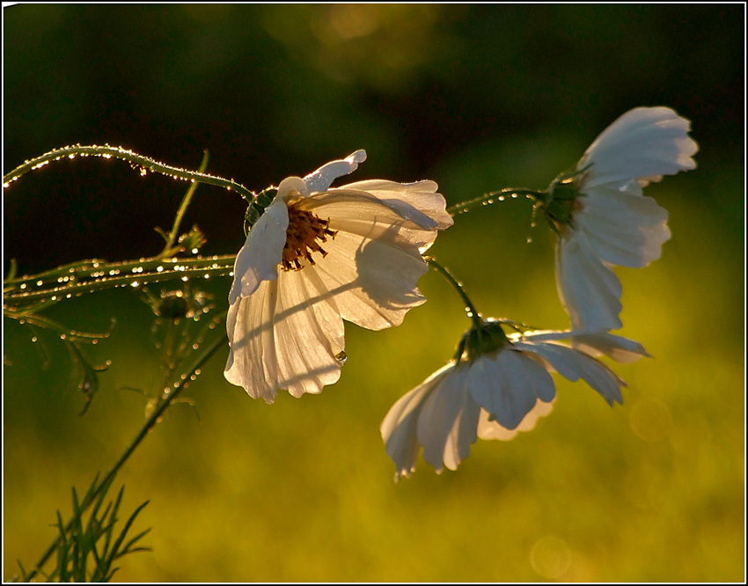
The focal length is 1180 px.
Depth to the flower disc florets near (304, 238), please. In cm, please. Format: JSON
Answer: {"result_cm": 27.7}
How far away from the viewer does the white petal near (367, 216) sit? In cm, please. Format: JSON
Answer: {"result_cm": 26.7}
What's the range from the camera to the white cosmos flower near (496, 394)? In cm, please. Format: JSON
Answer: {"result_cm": 27.5}
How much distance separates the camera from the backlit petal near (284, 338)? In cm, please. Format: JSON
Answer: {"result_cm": 26.8}
